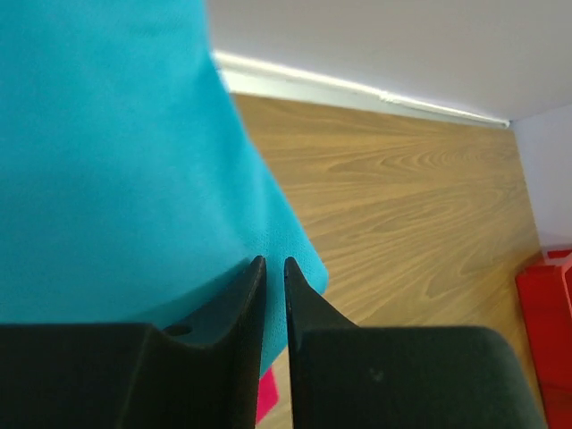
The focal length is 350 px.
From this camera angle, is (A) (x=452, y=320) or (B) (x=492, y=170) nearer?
(A) (x=452, y=320)

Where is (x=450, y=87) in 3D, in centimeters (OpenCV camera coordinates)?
(23.4, -19.0, 50.0)

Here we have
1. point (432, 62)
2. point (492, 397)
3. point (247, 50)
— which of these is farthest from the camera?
point (432, 62)

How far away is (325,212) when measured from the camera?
1.128 feet

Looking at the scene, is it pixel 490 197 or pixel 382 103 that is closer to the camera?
pixel 382 103

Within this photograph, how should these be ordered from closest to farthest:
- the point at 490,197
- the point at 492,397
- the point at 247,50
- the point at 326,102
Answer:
the point at 492,397 → the point at 247,50 → the point at 326,102 → the point at 490,197

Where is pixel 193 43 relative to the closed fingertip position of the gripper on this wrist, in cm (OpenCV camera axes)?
(-3.7, -10.0, 1.1)

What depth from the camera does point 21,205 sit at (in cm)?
11.5

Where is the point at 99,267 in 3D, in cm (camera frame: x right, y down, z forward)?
(-6.7, 1.7, 12.3)

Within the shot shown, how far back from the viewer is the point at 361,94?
42.1cm

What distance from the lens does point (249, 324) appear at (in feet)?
0.323

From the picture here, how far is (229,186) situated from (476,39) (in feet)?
1.172

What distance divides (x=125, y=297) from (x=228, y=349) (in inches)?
2.89

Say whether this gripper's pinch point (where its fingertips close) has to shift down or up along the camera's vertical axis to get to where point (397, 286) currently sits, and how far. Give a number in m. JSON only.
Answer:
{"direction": "down", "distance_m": 0.059}

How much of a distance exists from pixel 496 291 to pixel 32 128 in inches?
26.17

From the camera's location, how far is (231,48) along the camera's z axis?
289mm

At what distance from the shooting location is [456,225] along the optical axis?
53.1 cm

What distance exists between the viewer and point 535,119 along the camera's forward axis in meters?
0.820

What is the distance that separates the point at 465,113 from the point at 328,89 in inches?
14.69

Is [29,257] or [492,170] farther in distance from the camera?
[492,170]

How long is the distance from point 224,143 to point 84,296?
0.083 meters

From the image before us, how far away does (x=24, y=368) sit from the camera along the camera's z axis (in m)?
0.032

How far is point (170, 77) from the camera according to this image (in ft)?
0.495

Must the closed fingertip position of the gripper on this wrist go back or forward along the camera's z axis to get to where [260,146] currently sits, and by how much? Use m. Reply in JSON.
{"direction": "forward", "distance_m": 0.154}

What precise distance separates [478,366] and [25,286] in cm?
13.1

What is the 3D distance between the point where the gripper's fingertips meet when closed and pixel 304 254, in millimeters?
21

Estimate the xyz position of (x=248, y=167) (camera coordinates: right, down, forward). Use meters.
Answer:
(-0.018, -0.023, 0.159)
